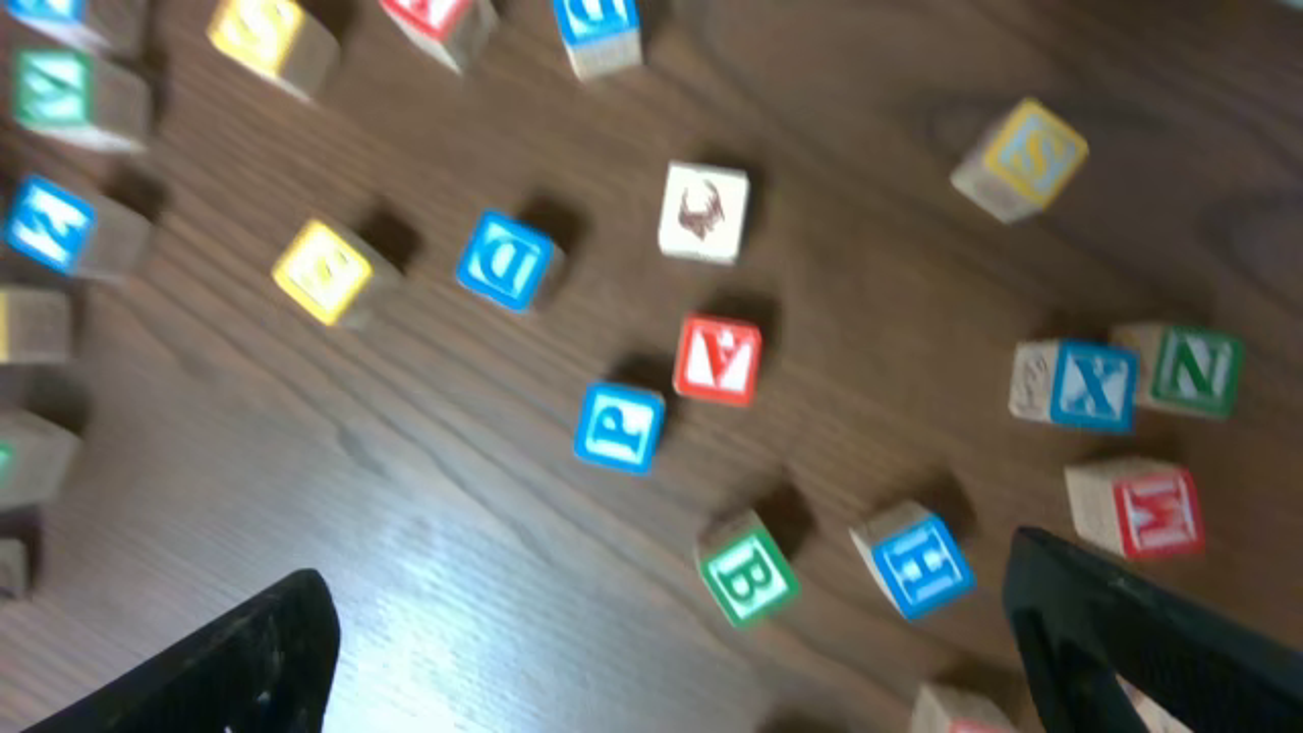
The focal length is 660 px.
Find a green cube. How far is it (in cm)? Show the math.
Location: (748, 577)
Opposite edges: (710, 592), (779, 548)
Apparent size = √((779 − 710)² + (592 − 548)²) = 82 px
True size ≈ 3.1 cm
Distance = focal length × true size ÷ apparent size = 660 × 3.1 ÷ 82 = 25.0 cm
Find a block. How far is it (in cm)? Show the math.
Location: (1014, 172)
Opposite edges: (984, 134), (1057, 192)
Apparent size = √((1057 − 984)² + (192 − 134)²) = 93 px
True size ≈ 3.5 cm
Distance = focal length × true size ÷ apparent size = 660 × 3.5 ÷ 93 = 24.8 cm
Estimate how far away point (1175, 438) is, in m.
0.274
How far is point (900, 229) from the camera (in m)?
0.277
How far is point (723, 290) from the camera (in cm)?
28.1
